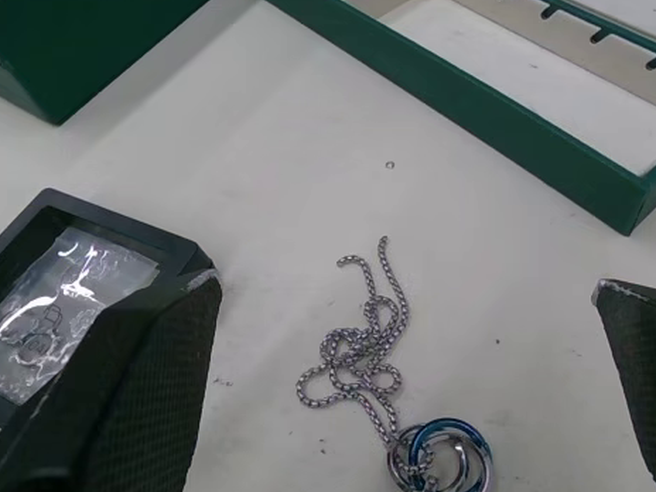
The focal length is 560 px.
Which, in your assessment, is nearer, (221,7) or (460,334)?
(460,334)

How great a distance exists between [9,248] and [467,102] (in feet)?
0.532

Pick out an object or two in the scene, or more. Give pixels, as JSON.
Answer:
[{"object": "ring pendant", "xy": [390, 385]}]

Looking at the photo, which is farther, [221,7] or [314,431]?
[221,7]

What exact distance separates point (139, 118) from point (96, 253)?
0.250 feet

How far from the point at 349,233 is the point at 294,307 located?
0.104 ft

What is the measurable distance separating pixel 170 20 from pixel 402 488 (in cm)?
23.4

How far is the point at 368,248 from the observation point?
18.3cm

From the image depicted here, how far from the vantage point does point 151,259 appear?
7.33 inches

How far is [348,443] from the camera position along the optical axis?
0.491 ft

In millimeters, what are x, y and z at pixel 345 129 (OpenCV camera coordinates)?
(7, -45, 217)

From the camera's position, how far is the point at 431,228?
18.3cm

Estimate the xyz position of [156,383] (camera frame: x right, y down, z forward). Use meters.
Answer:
(-0.022, 0.018, 0.073)

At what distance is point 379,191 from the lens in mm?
196

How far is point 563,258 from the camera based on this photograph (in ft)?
0.551

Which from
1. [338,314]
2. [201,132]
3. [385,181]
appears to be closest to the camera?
[338,314]

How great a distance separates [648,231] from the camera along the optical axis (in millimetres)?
167

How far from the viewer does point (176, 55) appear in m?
0.264
